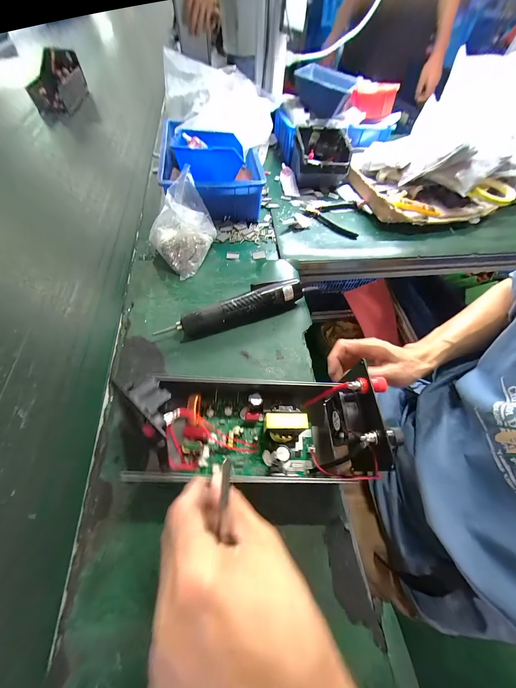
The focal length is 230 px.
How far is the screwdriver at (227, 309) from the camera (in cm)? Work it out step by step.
Opposite edges: (152, 335), (300, 281)
Physical size across the view ~ 24.3 cm
Apparent size = sqrt((300 - 152)**2 + (335 - 281)**2) = 158 px
Depth = focal length * physical size / apparent size = 230 * 24.3 / 158 = 35.4 cm
